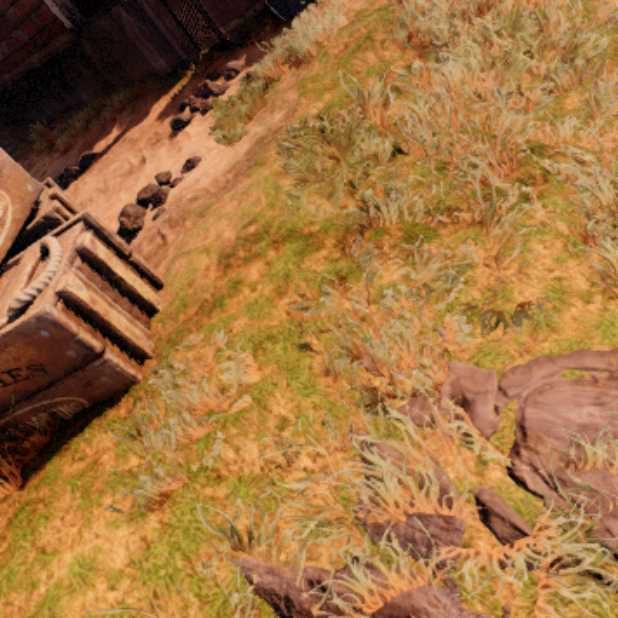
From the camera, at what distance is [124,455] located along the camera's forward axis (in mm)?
1903

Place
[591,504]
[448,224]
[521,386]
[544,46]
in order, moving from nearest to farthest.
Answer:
[591,504] → [521,386] → [448,224] → [544,46]

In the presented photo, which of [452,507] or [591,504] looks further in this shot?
[452,507]

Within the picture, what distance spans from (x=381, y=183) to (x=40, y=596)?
1877mm

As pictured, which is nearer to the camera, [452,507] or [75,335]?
[452,507]

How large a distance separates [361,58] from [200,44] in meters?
2.94

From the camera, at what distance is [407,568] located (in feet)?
4.87

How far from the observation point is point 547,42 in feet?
8.13

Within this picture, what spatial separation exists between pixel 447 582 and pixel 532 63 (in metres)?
2.05

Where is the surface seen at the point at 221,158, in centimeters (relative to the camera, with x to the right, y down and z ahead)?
(-57, -96, 343)

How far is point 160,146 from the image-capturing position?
14.4 ft

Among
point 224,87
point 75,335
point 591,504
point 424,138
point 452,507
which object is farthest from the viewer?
point 224,87

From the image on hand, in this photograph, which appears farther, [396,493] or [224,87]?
[224,87]

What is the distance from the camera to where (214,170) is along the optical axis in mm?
3286

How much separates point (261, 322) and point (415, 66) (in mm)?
1612

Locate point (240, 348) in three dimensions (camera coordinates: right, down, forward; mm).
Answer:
(-267, 139, 2102)

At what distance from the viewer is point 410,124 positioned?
7.93ft

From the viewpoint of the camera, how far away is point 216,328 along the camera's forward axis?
2.21 meters

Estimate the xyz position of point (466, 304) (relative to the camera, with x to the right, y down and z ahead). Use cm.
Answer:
(53, -2, 196)

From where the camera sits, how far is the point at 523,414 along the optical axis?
1.75 meters

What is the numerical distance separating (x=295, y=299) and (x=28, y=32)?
23.2ft

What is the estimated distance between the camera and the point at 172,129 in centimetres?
442

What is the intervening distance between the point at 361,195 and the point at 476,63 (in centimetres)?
78
